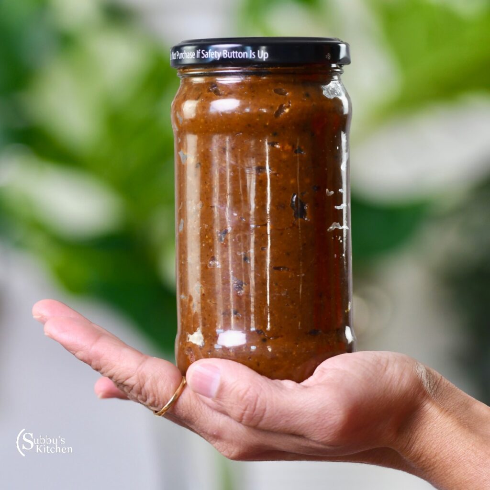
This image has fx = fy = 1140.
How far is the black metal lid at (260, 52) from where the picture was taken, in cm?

Around 44.0 centimeters

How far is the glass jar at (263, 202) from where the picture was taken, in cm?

Around 44.9 centimeters

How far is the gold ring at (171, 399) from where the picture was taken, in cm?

Around 46.8 centimeters

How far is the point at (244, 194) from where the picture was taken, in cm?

Around 45.0 centimeters

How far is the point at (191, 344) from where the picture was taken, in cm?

Around 46.8 centimeters

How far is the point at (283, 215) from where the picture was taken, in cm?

Around 45.0 centimeters

